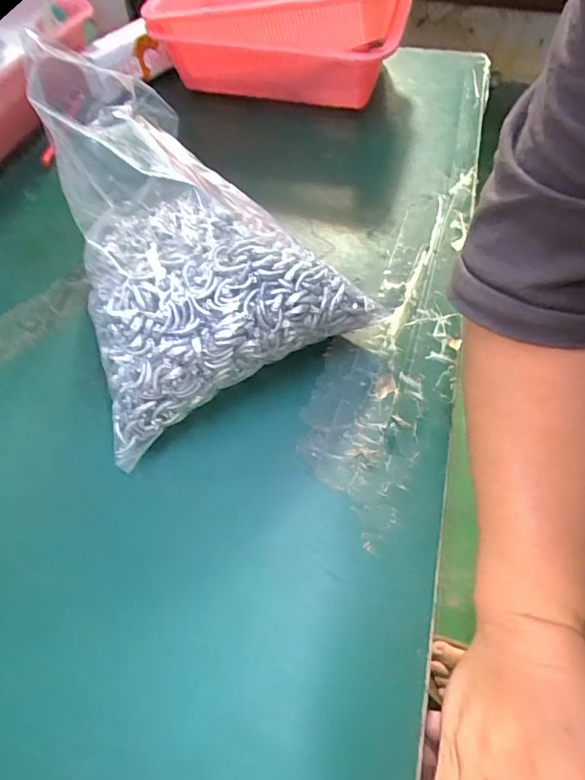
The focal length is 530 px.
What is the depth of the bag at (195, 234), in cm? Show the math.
Edges: (28, 33), (240, 383)
Actual size ≈ 28.2 cm
Apparent size = √((240 − 28)² + (383 − 33)²) = 409 px
Distance from the camera = focal length × actual size ÷ apparent size = 530 × 28.2 ÷ 409 = 36.5 cm
